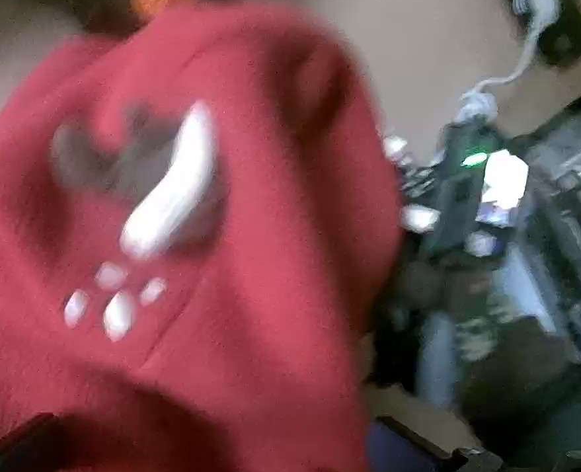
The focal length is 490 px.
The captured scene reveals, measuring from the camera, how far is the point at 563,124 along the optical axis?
0.551 meters

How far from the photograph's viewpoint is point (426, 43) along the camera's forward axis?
54.5cm

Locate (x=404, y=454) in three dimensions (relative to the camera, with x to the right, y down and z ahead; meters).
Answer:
(0.030, 0.053, 0.114)

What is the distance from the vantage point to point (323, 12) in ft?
1.616

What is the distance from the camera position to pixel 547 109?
64.6 centimetres

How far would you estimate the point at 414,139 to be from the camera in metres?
0.660

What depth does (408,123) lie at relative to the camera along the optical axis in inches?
25.03

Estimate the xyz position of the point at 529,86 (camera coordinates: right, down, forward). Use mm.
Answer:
(336, -212, 613)

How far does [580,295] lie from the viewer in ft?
1.591

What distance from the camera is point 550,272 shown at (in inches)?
20.54

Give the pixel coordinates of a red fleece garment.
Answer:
[106, 341]

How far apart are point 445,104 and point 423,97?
3.6 cm
